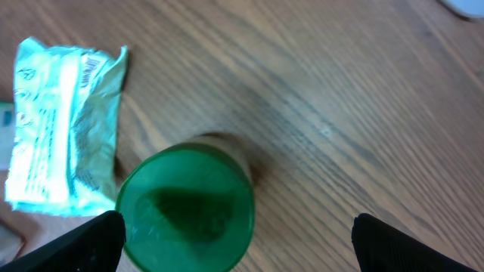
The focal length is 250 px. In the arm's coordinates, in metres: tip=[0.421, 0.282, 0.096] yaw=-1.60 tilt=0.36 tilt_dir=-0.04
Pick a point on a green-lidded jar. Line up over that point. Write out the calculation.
Green-lidded jar: pixel (185, 201)
Where the gripper would land: (239, 210)
Gap right in the image ≈ -0.024 m
Gap up in the image ≈ 0.004 m
Image right, in the arm's axes = (cos(yaw), sin(yaw)) = (cos(-1.60), sin(-1.60)) = (-0.029, -1.000)
Image up, in the arm's axes = (-sin(yaw), cos(yaw)) = (1.000, -0.029)
Move = gap right × image right + gap up × image up = -0.024 × (-0.029, -1.000) + 0.004 × (1.000, -0.029) = (0.005, 0.024) m
New position = tip + move = (0.421, 0.282) + (0.005, 0.024) = (0.426, 0.306) m
Distance to move = √(0.005² + 0.024²) = 0.025 m
Lined up before the move (within 0.02 m)? 0.025 ≥ 0.02, so no
